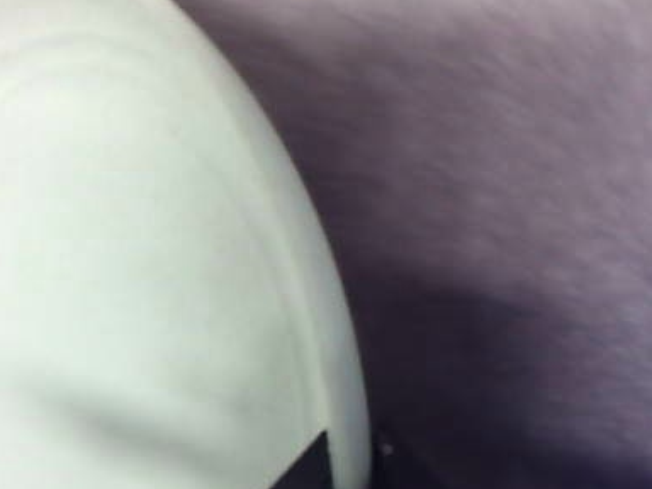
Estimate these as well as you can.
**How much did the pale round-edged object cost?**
Can't tell from the photo.

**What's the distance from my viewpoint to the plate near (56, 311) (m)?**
0.20

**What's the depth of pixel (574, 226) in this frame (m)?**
0.14

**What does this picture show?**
A blurry close-up of a pale greenish, plate-like object with a curved rim on a greyish-purple surface, with dark pointed shapes at the bottom edge.

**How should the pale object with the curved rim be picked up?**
Grip it gently by its raised rim and keep it level while lifting.

